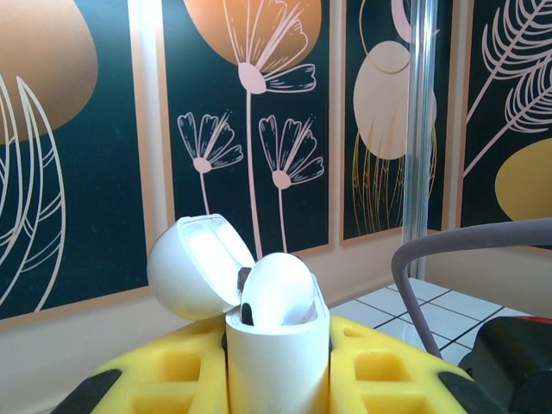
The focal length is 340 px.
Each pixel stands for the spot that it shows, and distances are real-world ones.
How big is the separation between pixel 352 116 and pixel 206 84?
1.034 feet

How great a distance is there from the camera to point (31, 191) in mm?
385

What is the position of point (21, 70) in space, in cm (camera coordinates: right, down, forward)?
(-27.5, -15.1, 36.8)

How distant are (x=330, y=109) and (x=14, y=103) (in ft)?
1.583

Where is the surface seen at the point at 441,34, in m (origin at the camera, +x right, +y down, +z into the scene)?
(0.364, -0.382, 0.737)

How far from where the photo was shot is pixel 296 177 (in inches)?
24.09

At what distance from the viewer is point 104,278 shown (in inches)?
17.39

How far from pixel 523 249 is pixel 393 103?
1.292ft

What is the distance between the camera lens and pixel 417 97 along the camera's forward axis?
0.776 m

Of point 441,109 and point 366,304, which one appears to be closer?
point 366,304

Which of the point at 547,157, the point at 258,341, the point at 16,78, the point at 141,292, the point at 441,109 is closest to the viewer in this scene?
the point at 258,341

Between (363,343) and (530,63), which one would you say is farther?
(530,63)

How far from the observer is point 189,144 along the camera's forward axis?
19.22 inches

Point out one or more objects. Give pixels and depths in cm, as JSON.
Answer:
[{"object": "white charging case", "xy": [278, 371], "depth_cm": 6.4}]

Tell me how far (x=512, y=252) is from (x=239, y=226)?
0.549 metres

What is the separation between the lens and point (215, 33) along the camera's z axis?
49.2cm

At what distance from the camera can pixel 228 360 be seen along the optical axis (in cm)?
7.2

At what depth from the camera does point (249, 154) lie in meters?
0.550
